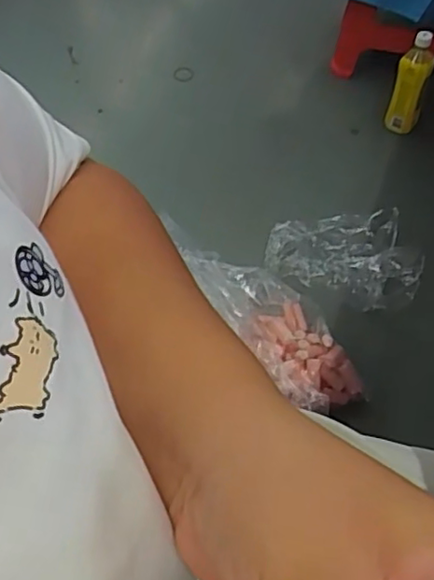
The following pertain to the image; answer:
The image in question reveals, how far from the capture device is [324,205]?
1680 millimetres

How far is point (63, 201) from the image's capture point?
326 millimetres

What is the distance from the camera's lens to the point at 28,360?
0.183 metres

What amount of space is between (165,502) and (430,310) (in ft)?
3.011

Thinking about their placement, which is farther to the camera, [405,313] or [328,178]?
[328,178]

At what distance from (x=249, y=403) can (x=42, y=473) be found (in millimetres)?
78

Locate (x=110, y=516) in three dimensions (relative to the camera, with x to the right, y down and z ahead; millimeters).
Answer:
(-35, 74, 195)

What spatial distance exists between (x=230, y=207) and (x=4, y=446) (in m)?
1.746

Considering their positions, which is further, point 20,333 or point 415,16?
point 415,16

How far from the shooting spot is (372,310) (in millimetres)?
1101

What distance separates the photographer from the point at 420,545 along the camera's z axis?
0.181m

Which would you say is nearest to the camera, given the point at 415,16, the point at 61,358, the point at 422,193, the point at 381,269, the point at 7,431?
the point at 7,431

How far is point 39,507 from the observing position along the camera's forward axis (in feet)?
0.578

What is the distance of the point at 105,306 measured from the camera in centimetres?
27.6

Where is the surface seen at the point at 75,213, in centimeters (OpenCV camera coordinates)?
(-7.5, -4.0, 31.9)

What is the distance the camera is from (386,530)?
0.601 feet

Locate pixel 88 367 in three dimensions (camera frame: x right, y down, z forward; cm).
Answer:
(-4.5, 2.7, 21.2)

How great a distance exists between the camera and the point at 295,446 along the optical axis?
0.201 metres

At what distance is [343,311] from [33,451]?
986 millimetres

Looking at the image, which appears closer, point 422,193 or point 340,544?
point 340,544

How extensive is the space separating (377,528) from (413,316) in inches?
37.03

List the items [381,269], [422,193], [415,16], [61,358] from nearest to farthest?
[61,358] < [381,269] < [415,16] < [422,193]

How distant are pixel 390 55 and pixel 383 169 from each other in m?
0.261
